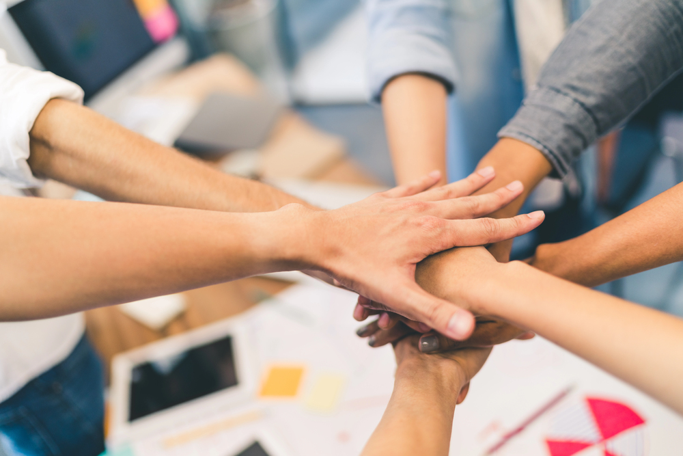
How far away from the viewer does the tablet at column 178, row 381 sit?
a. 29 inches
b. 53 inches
a

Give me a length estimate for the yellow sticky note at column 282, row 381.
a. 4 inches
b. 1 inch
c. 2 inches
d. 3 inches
d

